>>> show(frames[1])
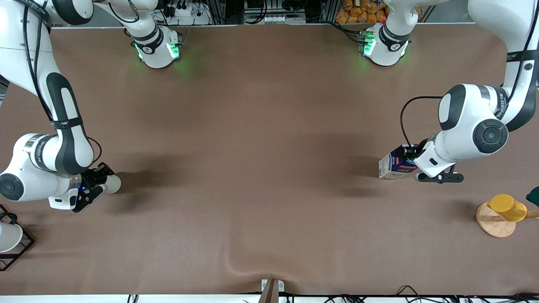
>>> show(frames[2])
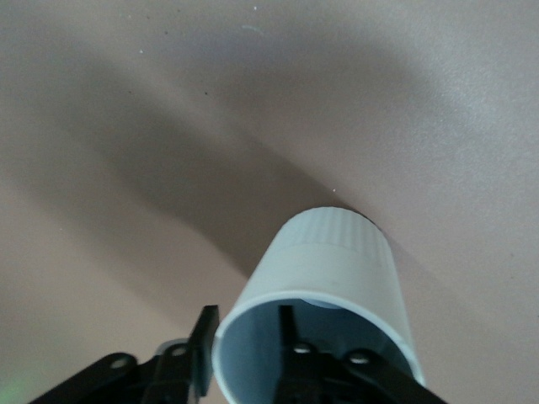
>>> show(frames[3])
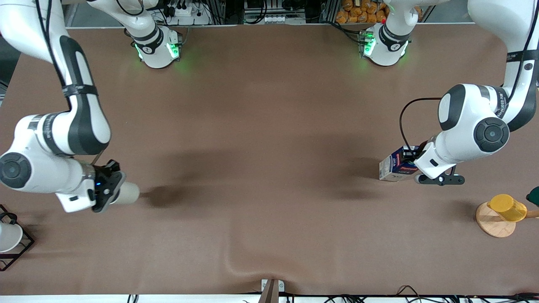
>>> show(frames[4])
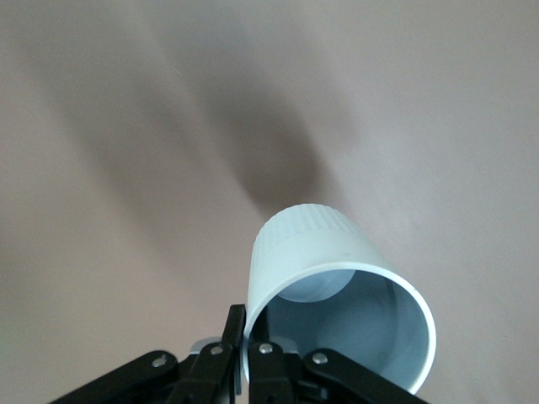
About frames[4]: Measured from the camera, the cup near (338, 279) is 21.9 cm away.
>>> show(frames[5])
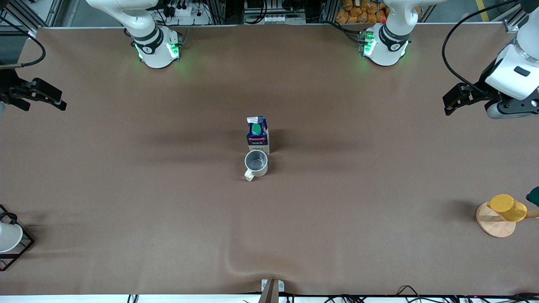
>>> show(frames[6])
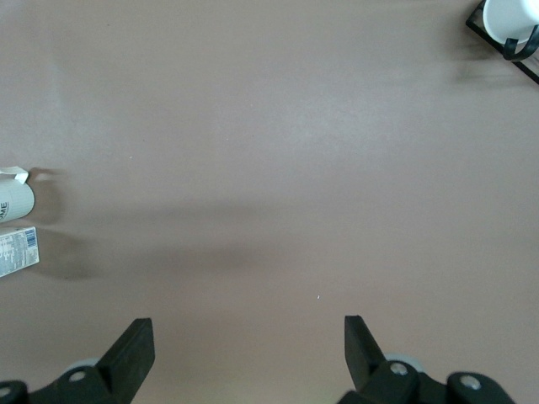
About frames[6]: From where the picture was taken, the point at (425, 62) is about 55.6 cm away.
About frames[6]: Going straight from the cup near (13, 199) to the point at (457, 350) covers 87.1 cm.
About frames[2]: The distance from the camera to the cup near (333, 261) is 13.8 cm.
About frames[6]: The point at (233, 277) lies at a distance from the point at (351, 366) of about 50.4 cm.
